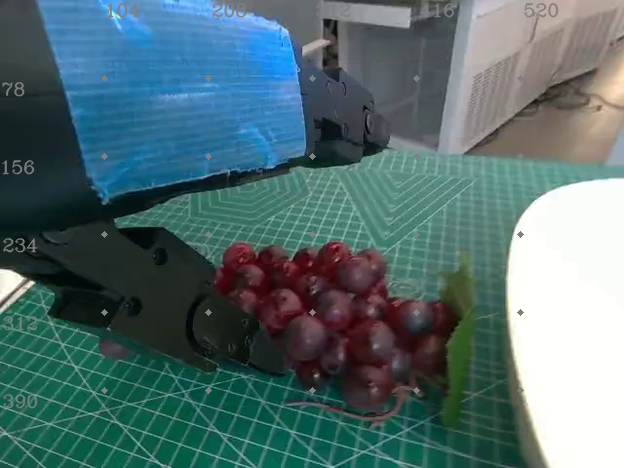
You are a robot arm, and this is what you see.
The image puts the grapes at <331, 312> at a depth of 16.2 cm.
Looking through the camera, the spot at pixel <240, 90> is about 6.5 cm away.
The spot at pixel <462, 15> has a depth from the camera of 139.5 cm.
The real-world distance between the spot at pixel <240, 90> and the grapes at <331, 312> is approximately 11.5 cm.
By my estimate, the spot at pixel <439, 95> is 165.5 cm from the camera.
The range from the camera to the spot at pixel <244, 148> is 6.7 cm.
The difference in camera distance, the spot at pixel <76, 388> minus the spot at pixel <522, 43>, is -158.3 cm.
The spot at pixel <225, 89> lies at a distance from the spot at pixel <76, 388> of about 20.0 cm.
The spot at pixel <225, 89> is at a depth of 6.3 cm.
